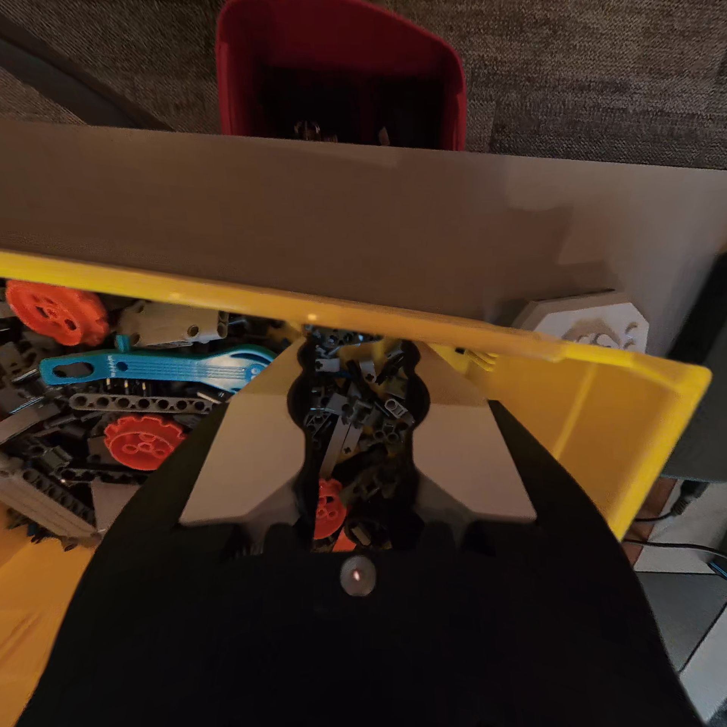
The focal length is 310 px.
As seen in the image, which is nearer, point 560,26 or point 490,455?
point 490,455

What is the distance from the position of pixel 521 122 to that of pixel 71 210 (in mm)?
920

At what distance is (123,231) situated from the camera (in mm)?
152

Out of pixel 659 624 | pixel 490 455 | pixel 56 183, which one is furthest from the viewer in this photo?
pixel 659 624

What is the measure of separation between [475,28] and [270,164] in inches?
34.40

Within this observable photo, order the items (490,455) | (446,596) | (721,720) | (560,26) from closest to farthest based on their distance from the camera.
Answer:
(446,596), (490,455), (560,26), (721,720)

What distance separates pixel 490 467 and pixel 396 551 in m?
0.03

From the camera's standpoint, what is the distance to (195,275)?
0.524ft

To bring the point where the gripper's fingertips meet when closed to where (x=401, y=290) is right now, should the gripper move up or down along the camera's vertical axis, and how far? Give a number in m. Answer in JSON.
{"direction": "up", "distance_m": 0.026}

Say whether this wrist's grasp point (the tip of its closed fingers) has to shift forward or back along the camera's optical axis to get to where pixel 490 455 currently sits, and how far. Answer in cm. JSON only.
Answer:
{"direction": "back", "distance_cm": 7.8}

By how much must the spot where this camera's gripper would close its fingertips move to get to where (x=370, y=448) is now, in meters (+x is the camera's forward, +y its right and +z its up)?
(0.034, 0.006, -0.065)

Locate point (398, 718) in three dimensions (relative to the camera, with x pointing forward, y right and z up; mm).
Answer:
(37, 4, -43)

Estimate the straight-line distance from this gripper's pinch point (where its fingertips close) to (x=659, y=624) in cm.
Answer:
36.8

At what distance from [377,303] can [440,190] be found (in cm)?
6.2

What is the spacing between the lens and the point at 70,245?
15.4 centimetres

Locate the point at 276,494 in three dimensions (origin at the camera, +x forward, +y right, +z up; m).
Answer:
(0.067, -0.019, -0.029)

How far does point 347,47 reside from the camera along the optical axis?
1.776ft

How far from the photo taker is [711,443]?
0.17 metres

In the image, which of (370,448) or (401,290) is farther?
(370,448)

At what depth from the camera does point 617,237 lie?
15.6 cm

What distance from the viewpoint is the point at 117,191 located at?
147mm

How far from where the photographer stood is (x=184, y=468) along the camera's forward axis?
0.238 feet

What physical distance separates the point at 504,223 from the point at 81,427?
24.6 centimetres

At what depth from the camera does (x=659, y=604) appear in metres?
0.25

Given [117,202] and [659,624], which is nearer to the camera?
[117,202]

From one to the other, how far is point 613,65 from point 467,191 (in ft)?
3.14

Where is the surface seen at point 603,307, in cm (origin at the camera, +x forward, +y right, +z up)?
(13.6, 10.7, 2.5)
